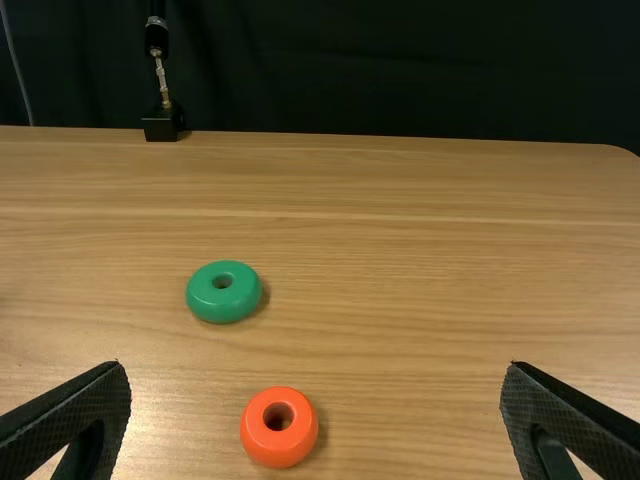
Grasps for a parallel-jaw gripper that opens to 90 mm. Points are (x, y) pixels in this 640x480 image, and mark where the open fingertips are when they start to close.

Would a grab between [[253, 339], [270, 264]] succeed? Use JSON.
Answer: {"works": false, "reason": "slips"}

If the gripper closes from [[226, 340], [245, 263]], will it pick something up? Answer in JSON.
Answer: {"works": true}

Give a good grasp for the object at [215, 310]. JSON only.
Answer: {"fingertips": [[173, 307], [274, 288]]}

